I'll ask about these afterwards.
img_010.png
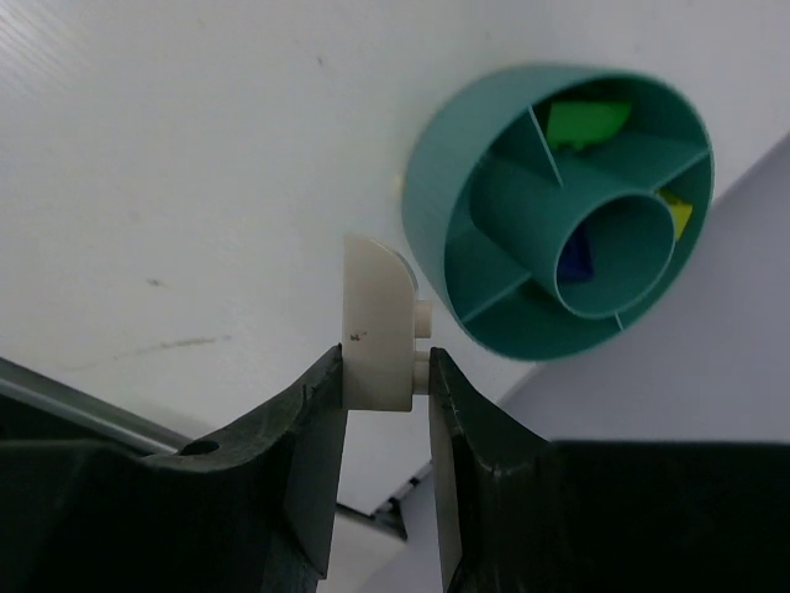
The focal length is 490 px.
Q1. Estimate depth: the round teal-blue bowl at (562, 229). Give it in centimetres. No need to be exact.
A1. roughly 20 cm

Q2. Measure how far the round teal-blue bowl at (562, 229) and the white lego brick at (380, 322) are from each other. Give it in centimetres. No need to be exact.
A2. roughly 11 cm

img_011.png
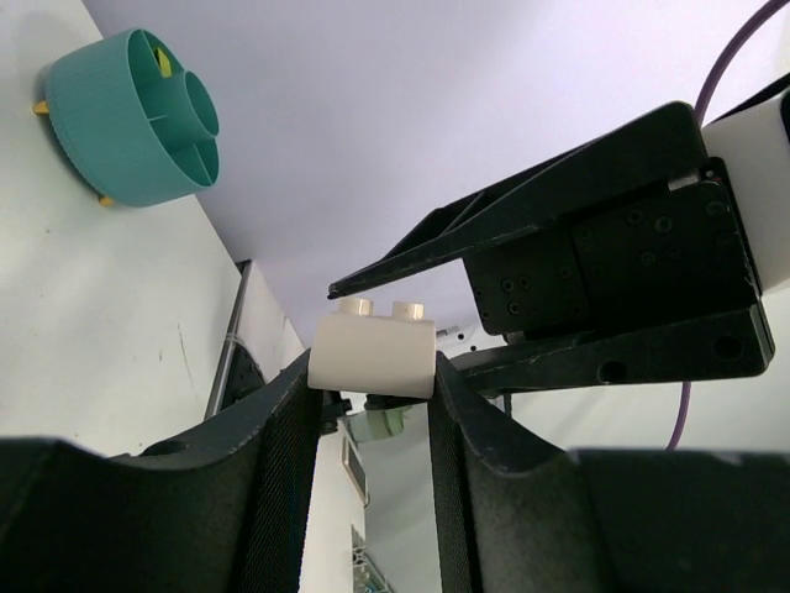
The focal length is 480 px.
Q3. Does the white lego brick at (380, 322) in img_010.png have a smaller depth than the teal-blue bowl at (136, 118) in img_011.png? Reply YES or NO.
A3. YES

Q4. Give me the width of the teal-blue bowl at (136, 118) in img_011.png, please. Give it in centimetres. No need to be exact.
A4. roughly 14 cm

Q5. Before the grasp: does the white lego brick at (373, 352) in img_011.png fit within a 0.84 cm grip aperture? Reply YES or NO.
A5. NO

